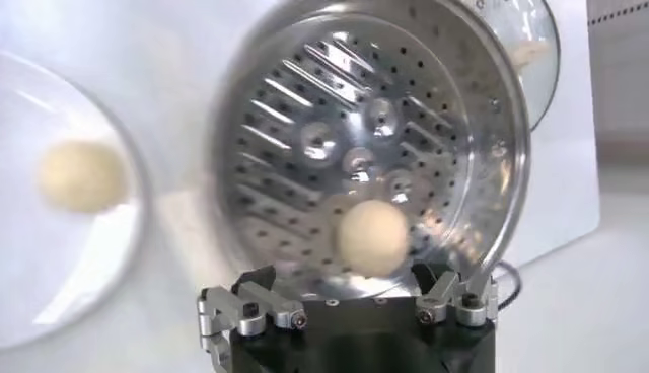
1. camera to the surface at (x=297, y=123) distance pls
31.5 cm
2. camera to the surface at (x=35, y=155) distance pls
36.7 cm
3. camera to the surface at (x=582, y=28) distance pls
61.6 cm
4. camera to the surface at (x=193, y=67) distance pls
41.8 cm
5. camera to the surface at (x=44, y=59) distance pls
36.3 cm
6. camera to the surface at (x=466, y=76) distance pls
34.6 cm
